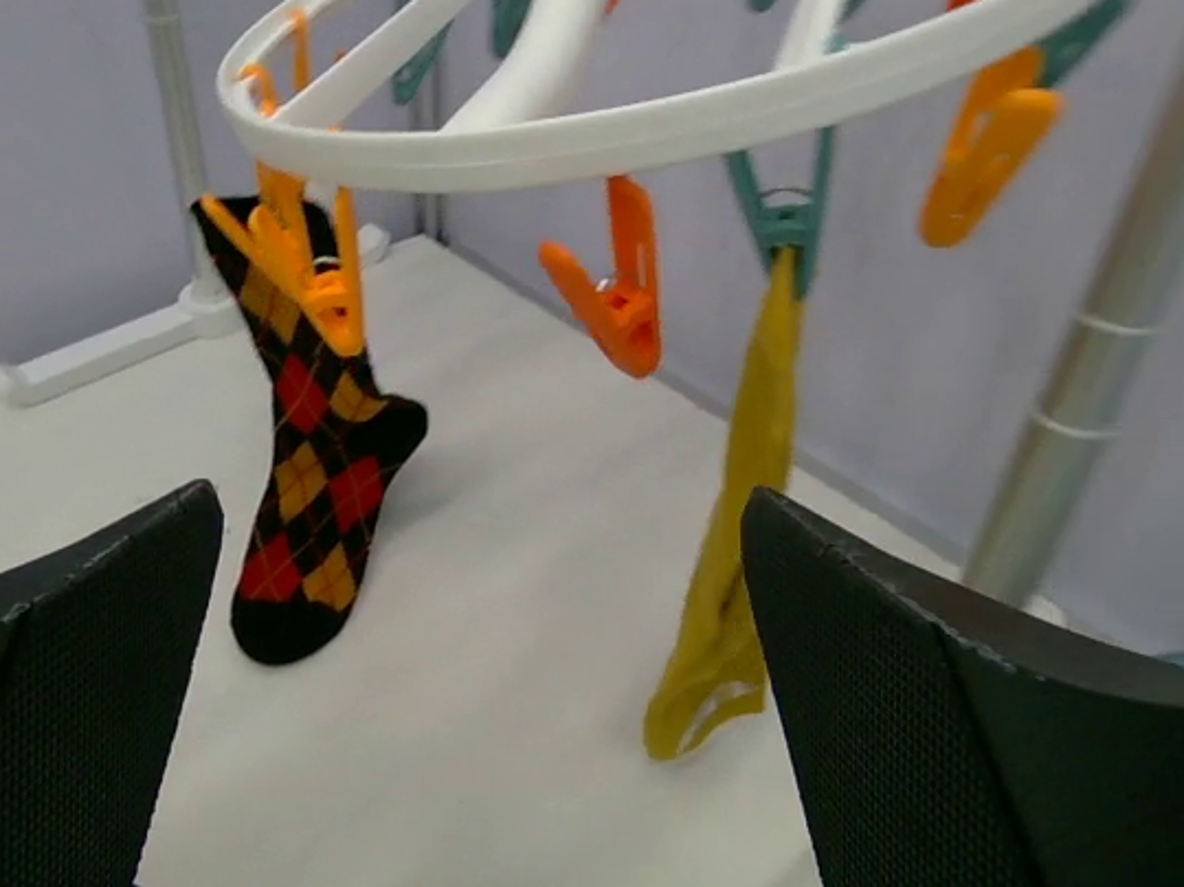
A person stands opposite the camera, facing it. Is 'reach right from the yellow sock at [717, 677]' the right advice for getting the orange clip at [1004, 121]?
A. yes B. no
=> B. no
Which of the orange clip or the argyle sock at [345, 435] could the wrist camera touch with a shorter straight move?
A. the orange clip B. the argyle sock
=> A. the orange clip
To stop the yellow sock at [717, 677] from being pushed sideways into the orange clip, which side of the yellow sock at [717, 677] should a stopper go on, right or left, as the camera sees it?
A. right B. left
=> A. right
Is a left pan the correct fix for the argyle sock at [345, 435] being off-centre?
A. yes B. no
=> A. yes
If the camera may only move in a straight line, which of the orange clip or the yellow sock at [717, 677] is the shorter trip to bump?
A. the orange clip B. the yellow sock
=> A. the orange clip
Which way does the argyle sock at [345, 435] travel if it's shoved inward, toward the photo's middle, right or left?
A. right B. left
=> A. right
